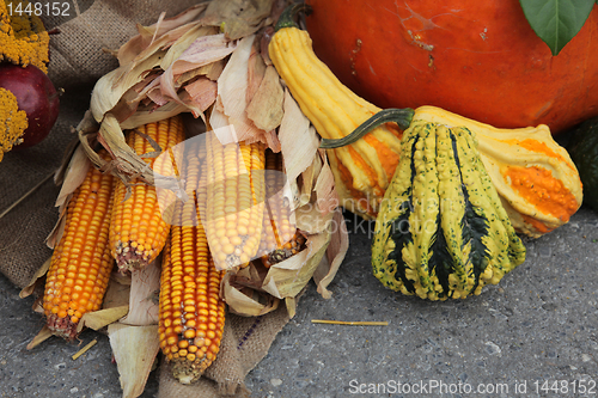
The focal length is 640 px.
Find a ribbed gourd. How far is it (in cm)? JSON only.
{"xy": [337, 118], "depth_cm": 48.5}
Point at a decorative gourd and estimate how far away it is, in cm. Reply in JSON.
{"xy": [511, 169], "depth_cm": 46.0}
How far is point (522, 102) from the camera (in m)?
0.478
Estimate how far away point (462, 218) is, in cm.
42.7
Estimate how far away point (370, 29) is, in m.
0.491
